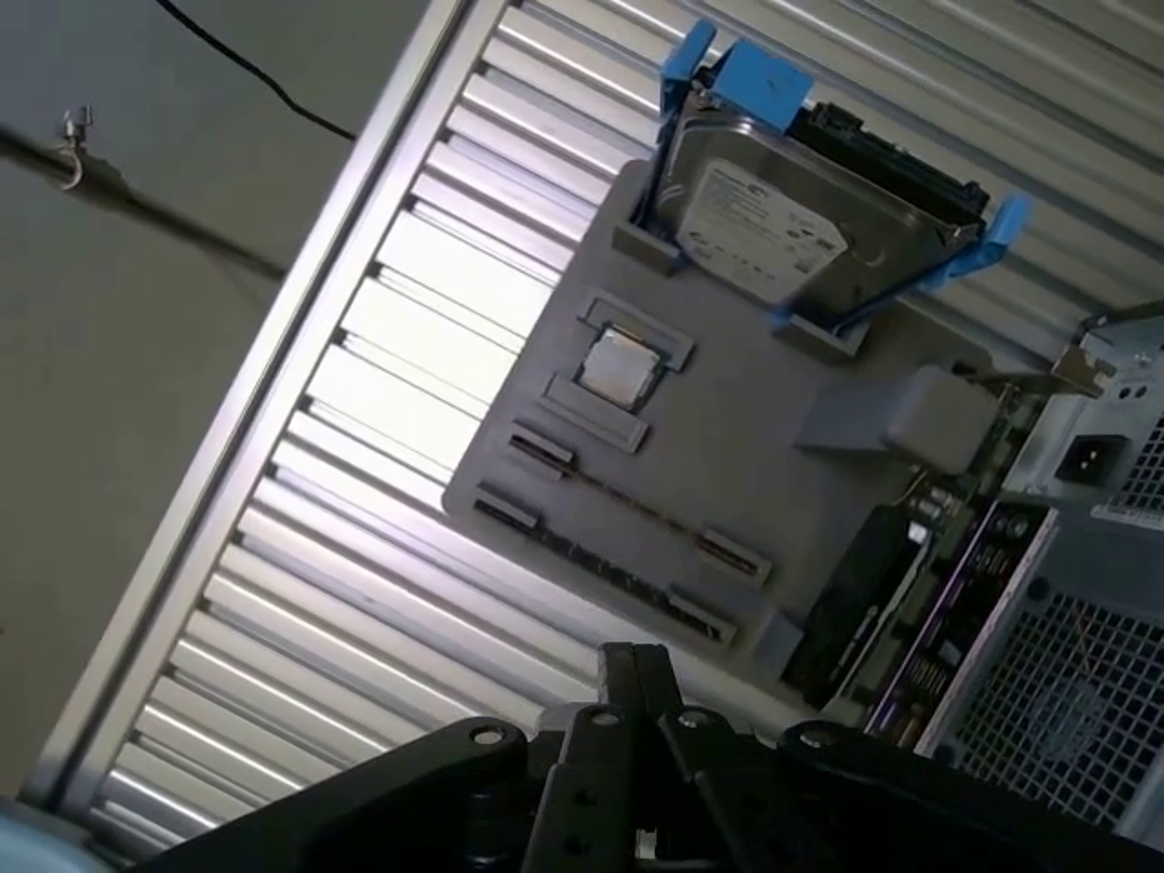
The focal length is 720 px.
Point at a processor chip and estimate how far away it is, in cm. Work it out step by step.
Position in the image: (621, 368)
Opposite edges: (588, 351), (651, 386)
Size in pixels = √((651 − 588)² + (386 − 351)²) = 72 px
True size ≈ 3.6 cm
Distance from the camera = focal length × true size / size in pixels = 720 × 3.6 / 72 = 36.0 cm
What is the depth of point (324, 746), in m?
0.377
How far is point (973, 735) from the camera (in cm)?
29.3
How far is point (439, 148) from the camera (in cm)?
37.1
